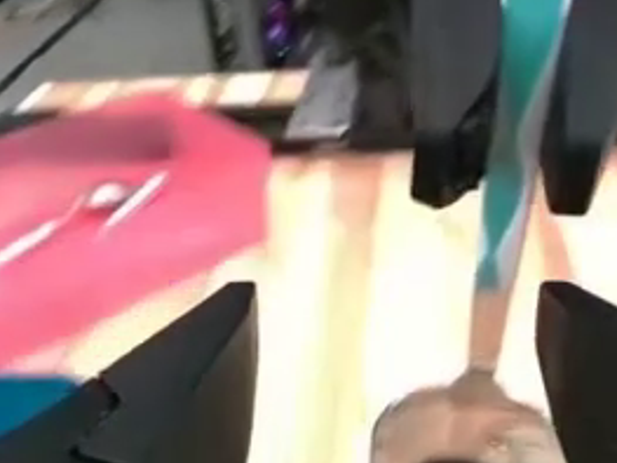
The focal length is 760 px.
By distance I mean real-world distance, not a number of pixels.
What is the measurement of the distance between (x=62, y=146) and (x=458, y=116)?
58.6 cm

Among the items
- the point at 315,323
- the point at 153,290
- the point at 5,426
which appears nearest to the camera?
the point at 5,426

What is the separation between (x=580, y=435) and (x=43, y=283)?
40.6 centimetres

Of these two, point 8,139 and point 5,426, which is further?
point 8,139

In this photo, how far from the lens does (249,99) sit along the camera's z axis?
746mm

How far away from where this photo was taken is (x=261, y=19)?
2.160m

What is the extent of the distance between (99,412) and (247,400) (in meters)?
0.031

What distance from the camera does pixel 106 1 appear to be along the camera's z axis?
4028mm

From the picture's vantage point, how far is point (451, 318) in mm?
458

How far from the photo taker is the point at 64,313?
1.552 feet

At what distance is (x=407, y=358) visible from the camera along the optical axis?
17.16 inches

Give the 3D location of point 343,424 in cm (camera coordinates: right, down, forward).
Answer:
(1.9, 9.9, 40.1)

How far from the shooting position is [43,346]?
0.476m

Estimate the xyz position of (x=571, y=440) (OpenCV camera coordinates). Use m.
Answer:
(0.033, 0.026, 0.095)

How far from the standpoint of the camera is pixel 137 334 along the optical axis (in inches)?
18.90

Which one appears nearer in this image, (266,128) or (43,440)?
(43,440)

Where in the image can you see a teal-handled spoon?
(510, 177)

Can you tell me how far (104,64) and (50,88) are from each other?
2513 mm
